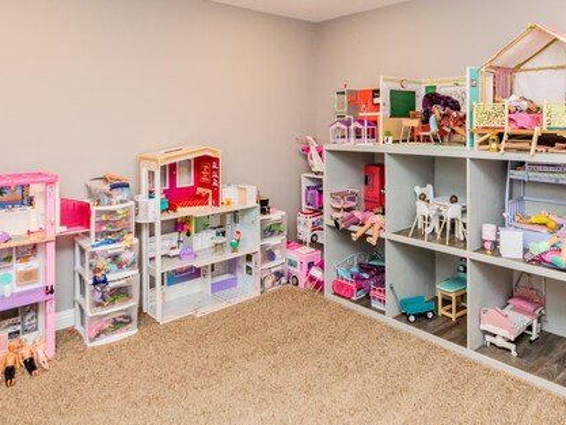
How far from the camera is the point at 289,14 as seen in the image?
13.4 ft

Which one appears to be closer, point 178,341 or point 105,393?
point 105,393

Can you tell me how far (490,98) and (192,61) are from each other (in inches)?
84.7

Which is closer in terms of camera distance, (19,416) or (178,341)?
(19,416)

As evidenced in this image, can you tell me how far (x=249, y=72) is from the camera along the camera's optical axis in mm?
4025

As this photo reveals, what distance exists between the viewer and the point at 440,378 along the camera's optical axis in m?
2.64

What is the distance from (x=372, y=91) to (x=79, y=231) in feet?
7.17

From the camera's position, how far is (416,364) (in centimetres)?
279

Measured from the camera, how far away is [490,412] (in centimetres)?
232

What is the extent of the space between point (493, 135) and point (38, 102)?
107 inches

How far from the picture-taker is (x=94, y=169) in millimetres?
3338

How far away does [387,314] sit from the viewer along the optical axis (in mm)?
3357

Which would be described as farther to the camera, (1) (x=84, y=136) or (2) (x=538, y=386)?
(1) (x=84, y=136)

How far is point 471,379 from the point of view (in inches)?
103

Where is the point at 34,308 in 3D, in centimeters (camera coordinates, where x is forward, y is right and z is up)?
(312, -152, -59)

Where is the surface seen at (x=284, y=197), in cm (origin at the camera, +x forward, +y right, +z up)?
(443, 2, 14)

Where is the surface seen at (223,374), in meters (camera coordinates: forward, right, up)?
(2.75, -0.32, -0.88)

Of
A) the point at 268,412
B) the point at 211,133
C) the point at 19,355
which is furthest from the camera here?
the point at 211,133

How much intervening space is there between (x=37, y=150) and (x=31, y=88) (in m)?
0.37

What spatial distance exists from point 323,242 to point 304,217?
322 mm

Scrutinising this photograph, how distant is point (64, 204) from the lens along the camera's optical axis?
318 cm

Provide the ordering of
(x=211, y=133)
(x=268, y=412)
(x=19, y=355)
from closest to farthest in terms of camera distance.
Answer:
(x=268, y=412) → (x=19, y=355) → (x=211, y=133)

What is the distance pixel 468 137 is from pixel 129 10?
2396 millimetres
